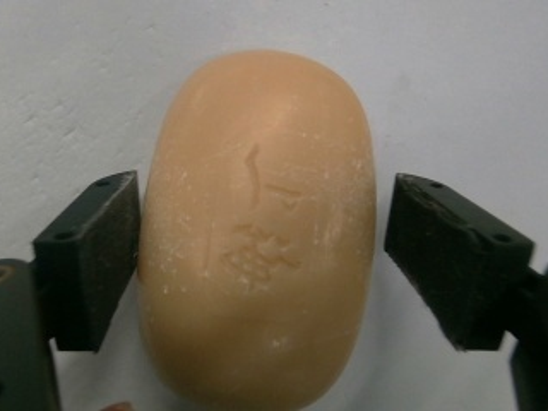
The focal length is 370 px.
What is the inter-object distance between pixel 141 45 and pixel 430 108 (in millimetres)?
94

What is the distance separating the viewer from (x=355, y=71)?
0.399 feet

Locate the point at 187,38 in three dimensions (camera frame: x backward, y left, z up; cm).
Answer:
(-11.5, 2.7, 5.3)

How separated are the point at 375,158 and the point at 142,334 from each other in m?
0.084

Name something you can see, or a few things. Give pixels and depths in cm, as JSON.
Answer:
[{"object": "soap bar", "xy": [259, 226], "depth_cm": 7.5}]

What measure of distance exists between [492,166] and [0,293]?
136 mm

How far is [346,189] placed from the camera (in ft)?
0.271

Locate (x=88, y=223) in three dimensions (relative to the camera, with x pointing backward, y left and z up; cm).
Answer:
(-6.6, 3.5, -0.3)

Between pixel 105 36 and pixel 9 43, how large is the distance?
0.096 ft

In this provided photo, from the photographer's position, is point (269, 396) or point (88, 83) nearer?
point (269, 396)

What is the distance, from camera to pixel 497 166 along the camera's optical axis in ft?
0.410

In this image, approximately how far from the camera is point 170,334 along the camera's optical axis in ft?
0.250

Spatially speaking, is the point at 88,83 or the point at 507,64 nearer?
the point at 88,83

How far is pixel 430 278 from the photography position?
0.278 ft

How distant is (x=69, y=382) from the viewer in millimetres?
99

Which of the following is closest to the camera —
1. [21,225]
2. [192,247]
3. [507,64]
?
[192,247]

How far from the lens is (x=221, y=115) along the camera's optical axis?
8.2 centimetres

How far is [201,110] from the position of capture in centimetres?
8.4
